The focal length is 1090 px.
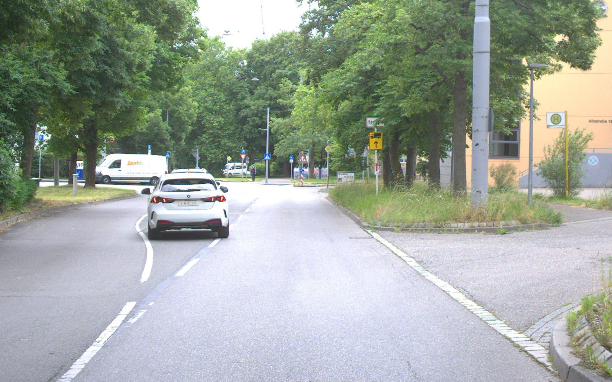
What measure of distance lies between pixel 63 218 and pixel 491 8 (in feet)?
48.1

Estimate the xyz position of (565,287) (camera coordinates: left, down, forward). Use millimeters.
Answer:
(-3229, 1233, 13475)

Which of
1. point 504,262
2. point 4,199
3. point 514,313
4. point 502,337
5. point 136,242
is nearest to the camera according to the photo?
point 502,337

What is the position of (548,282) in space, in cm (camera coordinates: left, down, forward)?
(-320, 124, 1429)

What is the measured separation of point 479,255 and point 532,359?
32.7 ft

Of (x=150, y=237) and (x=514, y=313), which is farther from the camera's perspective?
(x=150, y=237)

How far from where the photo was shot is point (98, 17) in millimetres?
22365

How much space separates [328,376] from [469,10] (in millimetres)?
22246

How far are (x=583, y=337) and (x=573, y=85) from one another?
6332cm

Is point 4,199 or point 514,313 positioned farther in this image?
point 4,199

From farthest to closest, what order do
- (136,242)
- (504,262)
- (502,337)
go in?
(136,242)
(504,262)
(502,337)

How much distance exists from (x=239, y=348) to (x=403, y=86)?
86.3 feet

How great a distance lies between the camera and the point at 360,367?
28.6 ft

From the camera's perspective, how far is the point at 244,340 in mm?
9972

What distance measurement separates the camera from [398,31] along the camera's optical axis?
2996cm

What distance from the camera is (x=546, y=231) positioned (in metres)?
25.3

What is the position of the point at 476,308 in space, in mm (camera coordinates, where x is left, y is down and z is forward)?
(-1918, 1345, 12176)

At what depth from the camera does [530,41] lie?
98.8ft

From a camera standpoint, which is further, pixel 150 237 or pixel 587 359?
pixel 150 237

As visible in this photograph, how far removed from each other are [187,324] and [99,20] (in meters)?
12.8

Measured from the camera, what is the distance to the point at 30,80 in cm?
3113

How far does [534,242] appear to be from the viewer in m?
22.2

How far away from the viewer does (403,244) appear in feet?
72.3
